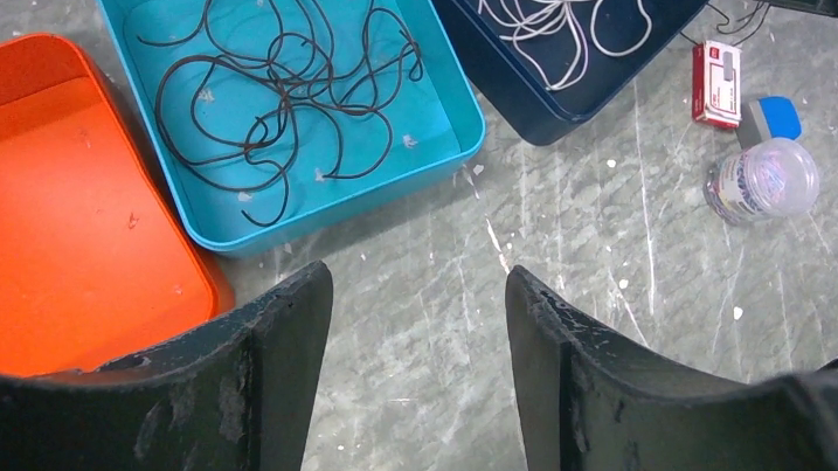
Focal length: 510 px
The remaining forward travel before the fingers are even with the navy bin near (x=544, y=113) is 0.188 meters.
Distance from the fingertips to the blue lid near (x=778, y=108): 0.422 meters.
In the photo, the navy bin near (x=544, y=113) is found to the right of the gripper.
